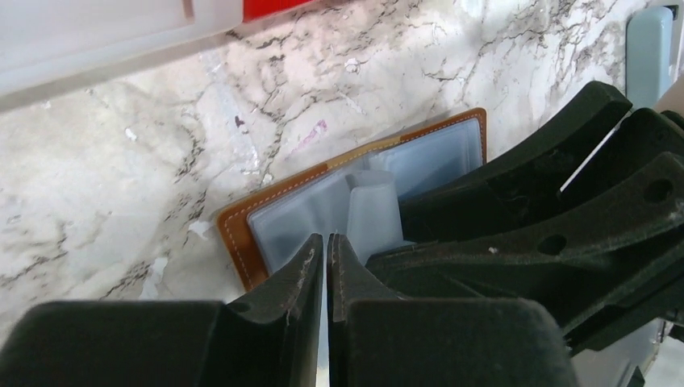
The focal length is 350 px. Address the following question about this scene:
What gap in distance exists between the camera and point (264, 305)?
0.075 m

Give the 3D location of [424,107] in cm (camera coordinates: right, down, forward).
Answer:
(4.5, -5.2, 20.0)

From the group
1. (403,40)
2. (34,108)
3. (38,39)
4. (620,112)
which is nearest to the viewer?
(38,39)

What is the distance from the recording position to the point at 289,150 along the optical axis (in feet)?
0.520

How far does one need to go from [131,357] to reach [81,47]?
89mm

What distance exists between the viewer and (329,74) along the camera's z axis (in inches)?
6.34

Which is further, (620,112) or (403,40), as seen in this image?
(403,40)

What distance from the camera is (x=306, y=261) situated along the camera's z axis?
10.8 centimetres

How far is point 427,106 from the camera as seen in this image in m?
0.201

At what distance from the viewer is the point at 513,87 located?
0.244 metres

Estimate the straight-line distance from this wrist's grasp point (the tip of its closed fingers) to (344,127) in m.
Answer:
0.058

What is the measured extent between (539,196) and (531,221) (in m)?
0.015

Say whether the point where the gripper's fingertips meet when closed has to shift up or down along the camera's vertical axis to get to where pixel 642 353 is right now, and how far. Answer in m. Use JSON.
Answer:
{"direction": "down", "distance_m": 0.284}

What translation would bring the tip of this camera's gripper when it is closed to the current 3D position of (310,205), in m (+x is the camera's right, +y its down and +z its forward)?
(-0.009, -0.015, 0.016)

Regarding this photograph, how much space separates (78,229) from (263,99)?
0.270ft

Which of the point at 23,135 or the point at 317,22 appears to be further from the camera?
the point at 317,22

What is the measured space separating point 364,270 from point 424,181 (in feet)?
0.352

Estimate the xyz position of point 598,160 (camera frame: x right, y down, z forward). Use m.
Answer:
(0.107, -0.016, 0.147)

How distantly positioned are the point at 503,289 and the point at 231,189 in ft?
0.398

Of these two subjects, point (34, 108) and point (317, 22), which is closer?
point (34, 108)

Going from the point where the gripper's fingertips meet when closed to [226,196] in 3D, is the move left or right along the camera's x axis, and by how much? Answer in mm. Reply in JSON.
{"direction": "left", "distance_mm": 43}

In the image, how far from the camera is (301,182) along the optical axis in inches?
6.38

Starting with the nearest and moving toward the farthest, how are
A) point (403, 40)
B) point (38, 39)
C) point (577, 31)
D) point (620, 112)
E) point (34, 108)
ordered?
point (38, 39), point (34, 108), point (620, 112), point (403, 40), point (577, 31)

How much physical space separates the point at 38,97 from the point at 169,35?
0.049 m

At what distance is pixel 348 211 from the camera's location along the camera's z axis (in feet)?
0.585

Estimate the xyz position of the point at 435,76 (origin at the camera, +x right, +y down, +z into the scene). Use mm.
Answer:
(51, -69, 199)

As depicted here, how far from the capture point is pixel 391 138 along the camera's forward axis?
0.617 feet
